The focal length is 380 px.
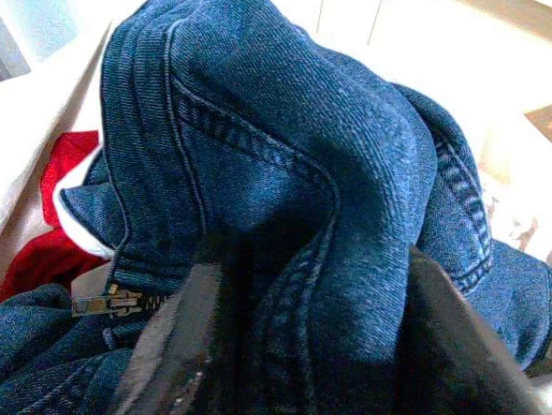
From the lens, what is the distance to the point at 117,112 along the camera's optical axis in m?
0.10

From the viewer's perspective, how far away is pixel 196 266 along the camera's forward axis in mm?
77

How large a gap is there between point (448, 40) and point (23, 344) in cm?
33.0

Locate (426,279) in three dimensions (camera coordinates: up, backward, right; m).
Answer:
(-0.013, -0.066, 0.026)

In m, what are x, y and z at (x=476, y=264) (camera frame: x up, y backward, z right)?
(-0.016, -0.105, 0.056)

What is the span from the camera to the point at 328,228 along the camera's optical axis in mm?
73

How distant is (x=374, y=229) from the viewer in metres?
0.07

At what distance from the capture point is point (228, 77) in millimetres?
85

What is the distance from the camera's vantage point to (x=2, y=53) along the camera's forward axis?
28.6 cm

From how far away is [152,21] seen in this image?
0.318 feet

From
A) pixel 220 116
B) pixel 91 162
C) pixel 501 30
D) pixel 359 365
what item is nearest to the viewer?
pixel 359 365

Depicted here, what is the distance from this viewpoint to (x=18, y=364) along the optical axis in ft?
0.37

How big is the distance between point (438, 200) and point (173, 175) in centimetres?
7.2

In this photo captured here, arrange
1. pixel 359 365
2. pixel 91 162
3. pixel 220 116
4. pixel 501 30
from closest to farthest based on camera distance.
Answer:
pixel 359 365, pixel 220 116, pixel 91 162, pixel 501 30

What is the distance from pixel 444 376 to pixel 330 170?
0.130 ft

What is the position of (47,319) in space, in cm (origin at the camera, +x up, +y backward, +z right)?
(-3.7, -12.4, -7.6)

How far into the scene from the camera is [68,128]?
0.619 ft

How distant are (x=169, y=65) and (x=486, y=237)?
94mm

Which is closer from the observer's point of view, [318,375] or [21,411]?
[318,375]

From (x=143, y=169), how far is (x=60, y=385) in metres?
0.06

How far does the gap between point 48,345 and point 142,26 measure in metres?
0.10

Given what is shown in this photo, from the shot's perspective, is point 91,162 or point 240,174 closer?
point 240,174
